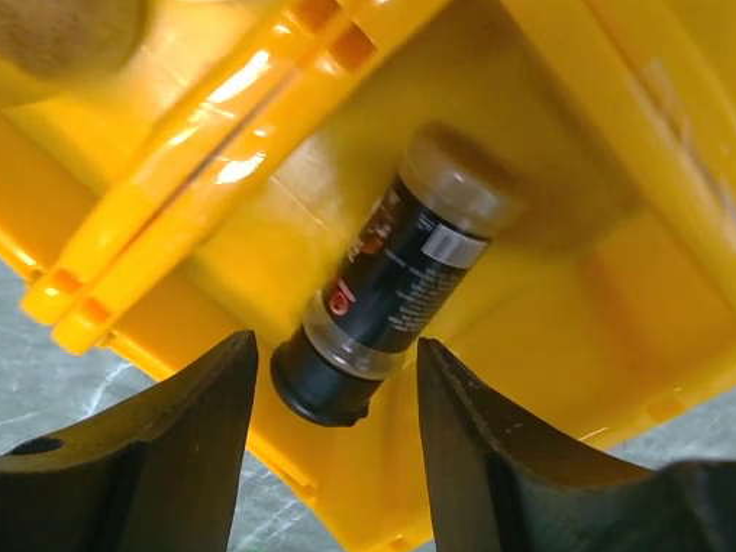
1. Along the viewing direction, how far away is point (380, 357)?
Approximately 18.4 cm.
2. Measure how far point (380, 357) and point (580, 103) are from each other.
Approximately 10.4 cm.
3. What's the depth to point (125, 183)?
Approximately 12.2 cm.
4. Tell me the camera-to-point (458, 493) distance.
Approximately 8.6 cm.
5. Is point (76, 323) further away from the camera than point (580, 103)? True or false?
True.
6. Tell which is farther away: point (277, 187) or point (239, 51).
Point (277, 187).
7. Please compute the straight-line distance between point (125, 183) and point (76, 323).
Approximately 4.2 cm.
